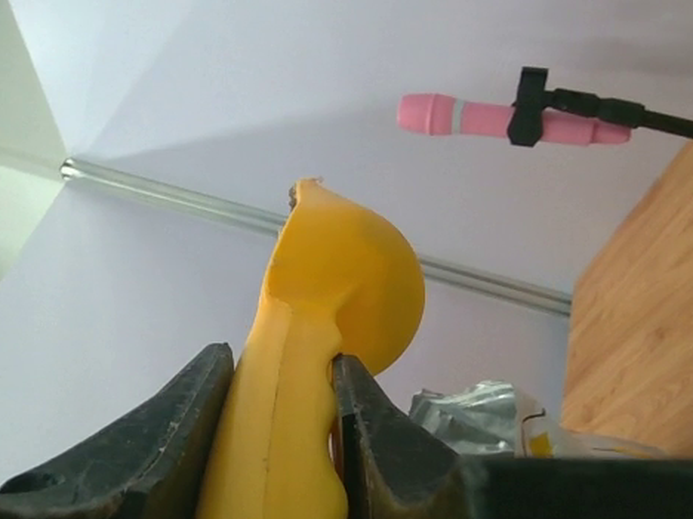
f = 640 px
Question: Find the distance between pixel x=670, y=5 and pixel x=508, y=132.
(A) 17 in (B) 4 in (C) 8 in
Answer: C

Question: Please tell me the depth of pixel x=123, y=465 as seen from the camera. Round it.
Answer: 3 in

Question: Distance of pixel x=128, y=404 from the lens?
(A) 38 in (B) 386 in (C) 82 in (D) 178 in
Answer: A

